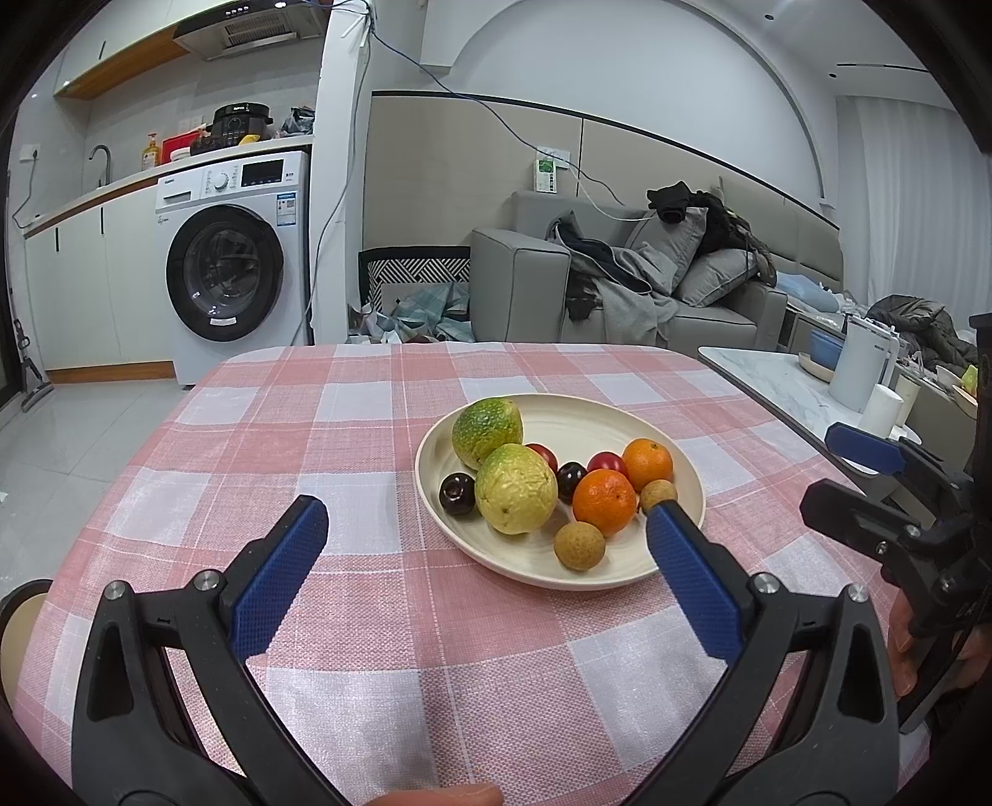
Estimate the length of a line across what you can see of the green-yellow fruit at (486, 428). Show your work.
Actual size ≈ 5.0 cm
Edges: (454, 449), (518, 410)
Apparent size = √((518 - 454)² + (449 - 410)²) = 75 px
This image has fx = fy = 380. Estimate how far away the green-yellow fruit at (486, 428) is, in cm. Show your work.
Depth = focal length × actual size / apparent size = 380 × 5.0 / 75 = 25.3 cm
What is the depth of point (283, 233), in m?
1.038
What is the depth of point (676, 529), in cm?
8.8
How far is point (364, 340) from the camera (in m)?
1.273
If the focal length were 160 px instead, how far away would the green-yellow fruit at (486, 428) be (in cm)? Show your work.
Depth = focal length × actual size / apparent size = 160 × 5.0 / 75 = 10.7 cm
